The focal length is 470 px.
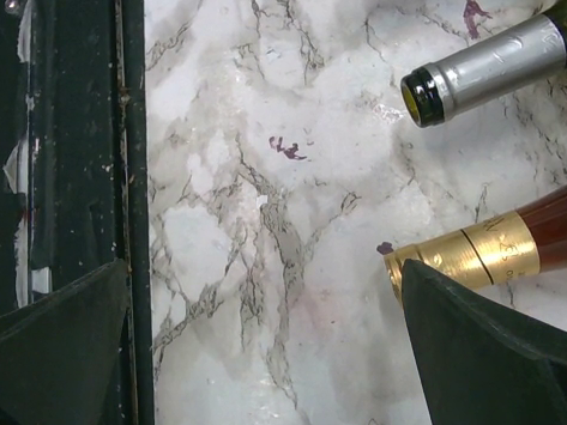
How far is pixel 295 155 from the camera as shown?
27.9 centimetres

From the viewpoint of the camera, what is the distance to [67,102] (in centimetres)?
31.9

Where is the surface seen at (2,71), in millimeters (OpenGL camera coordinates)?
(-202, 102, -333)

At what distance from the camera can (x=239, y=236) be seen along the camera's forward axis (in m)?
0.276

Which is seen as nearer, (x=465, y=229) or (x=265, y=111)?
(x=465, y=229)

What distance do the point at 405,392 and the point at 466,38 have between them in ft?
0.661

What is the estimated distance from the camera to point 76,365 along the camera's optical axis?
4.39 inches

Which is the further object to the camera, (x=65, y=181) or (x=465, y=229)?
(x=65, y=181)

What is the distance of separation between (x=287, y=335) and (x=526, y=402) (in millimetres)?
194

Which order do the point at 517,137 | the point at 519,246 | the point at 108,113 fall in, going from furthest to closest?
the point at 108,113
the point at 517,137
the point at 519,246

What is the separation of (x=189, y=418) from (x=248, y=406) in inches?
1.37

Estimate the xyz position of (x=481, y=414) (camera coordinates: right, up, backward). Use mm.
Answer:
(38, -39, -90)

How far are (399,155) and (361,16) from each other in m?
0.093

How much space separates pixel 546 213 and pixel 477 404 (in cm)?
14.0

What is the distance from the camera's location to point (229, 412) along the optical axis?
25.7cm

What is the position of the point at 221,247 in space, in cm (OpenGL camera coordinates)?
(-3.7, -2.0, -27.7)

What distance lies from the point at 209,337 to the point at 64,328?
167 millimetres

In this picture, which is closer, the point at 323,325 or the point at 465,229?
the point at 465,229

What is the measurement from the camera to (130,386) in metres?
0.272

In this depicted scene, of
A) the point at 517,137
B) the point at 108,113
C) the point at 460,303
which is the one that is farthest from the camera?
the point at 108,113

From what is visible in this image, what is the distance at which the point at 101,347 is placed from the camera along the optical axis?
5.01 inches

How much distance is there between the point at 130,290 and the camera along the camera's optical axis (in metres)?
0.285

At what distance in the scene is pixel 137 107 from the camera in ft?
1.015
